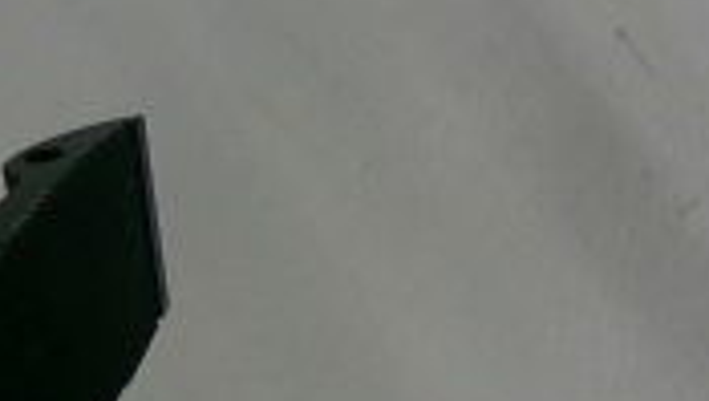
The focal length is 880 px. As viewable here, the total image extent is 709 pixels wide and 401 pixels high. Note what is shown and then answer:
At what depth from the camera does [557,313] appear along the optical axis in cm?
21.9

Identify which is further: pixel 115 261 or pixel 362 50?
pixel 362 50

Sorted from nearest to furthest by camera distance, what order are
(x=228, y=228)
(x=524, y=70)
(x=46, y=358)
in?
(x=46, y=358) < (x=524, y=70) < (x=228, y=228)

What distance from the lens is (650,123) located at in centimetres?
20.8

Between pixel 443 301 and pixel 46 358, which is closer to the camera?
pixel 46 358

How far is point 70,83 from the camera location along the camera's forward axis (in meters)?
0.240

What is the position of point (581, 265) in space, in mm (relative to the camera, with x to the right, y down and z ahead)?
(56, 16, 216)

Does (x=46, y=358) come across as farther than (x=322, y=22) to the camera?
No

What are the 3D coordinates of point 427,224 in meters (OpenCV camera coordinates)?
(0.019, 0.006, 0.223)

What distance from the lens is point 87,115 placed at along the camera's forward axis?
0.240 m

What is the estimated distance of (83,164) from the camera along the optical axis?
0.085m

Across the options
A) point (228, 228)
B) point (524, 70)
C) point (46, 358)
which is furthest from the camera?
point (228, 228)

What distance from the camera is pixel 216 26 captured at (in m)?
0.229

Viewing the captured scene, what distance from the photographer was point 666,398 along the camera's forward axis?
21.5cm

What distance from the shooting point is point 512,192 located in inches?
8.57

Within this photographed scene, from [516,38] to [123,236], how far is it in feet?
0.464

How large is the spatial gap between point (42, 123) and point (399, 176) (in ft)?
0.316

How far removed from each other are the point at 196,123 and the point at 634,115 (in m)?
0.111

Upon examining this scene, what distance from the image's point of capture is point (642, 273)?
0.699 feet

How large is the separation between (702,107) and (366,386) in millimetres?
109

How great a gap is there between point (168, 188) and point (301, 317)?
0.048 meters

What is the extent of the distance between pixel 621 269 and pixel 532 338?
28 millimetres

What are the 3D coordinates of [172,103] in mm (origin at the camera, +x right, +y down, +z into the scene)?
(-47, -26, 234)
